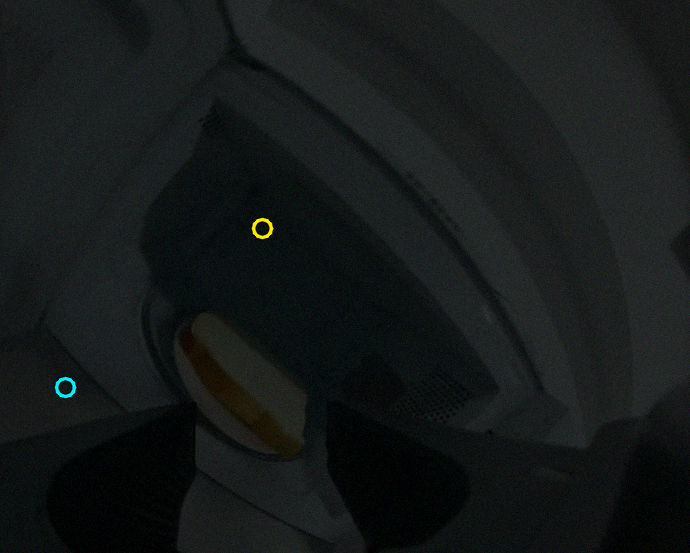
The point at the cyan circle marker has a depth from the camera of 3.4 in.
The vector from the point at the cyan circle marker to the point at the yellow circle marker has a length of 12.9 in.
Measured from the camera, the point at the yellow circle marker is 14.5 in away.
